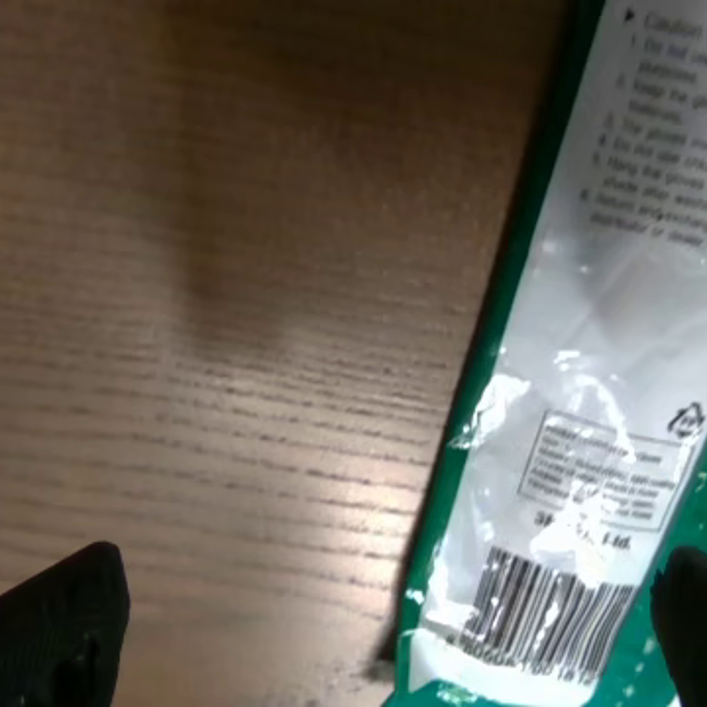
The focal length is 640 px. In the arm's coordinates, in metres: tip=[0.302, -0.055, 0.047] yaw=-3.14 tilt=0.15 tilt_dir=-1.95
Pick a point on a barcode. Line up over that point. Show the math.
Barcode: pixel (546, 619)
Where the gripper would land: (370, 428)
Error right in the image: about 0.042 m
Error up in the image: about -0.046 m
Image right, in the arm's axes = (cos(yaw), sin(yaw)) = (cos(-3.14), sin(-3.14)) = (-1.000, -0.002)
Image up, in the arm's axes = (-sin(yaw), cos(yaw)) = (0.002, -1.000)
Move = error right * image right + error up * image up = 0.042 * (-1.000, -0.002) + (-0.046) * (0.002, -1.000) = (-0.042, 0.046) m
New position = tip + move = (0.302, -0.055) + (-0.042, 0.046) = (0.260, -0.009) m
Length of the move = sqrt((-0.042)^2 + 0.046^2) = 0.062 m
Already lined up (within 0.02 m)? 0.062 >= 0.02, so no
